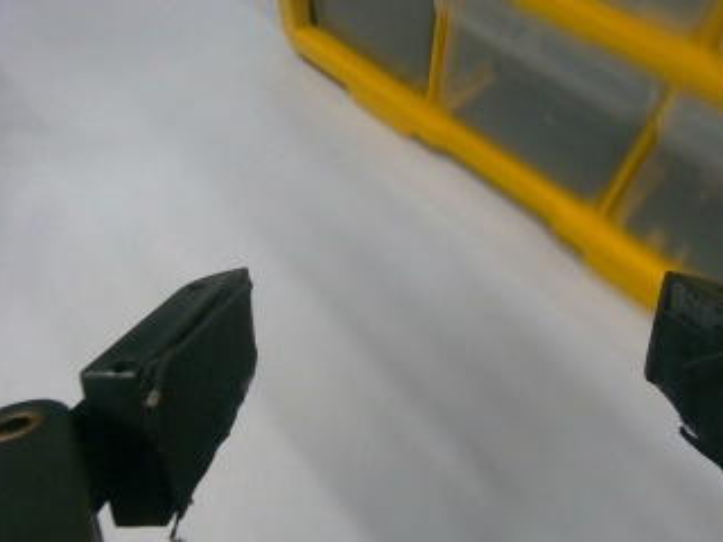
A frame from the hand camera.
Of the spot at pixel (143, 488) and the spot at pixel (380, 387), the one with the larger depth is the spot at pixel (380, 387).
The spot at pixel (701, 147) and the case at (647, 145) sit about 2 cm from each other.
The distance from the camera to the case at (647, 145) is 20 cm.
